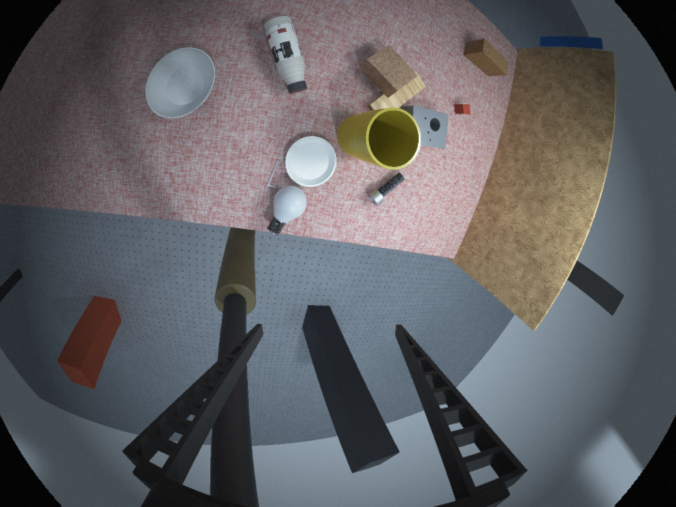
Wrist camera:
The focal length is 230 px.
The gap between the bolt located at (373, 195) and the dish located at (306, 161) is 8.2 centimeters.
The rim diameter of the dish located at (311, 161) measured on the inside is 8.2 centimeters.
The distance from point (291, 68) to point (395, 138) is 19.8 centimeters.
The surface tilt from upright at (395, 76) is 78°.
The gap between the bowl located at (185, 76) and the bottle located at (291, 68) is 9.0 centimeters.
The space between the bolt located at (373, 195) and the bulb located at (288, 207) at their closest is 12.2 centimeters.
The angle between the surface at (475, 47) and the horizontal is 90°.
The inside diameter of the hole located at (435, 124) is 2.7 centimeters.
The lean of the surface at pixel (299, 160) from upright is 90°.
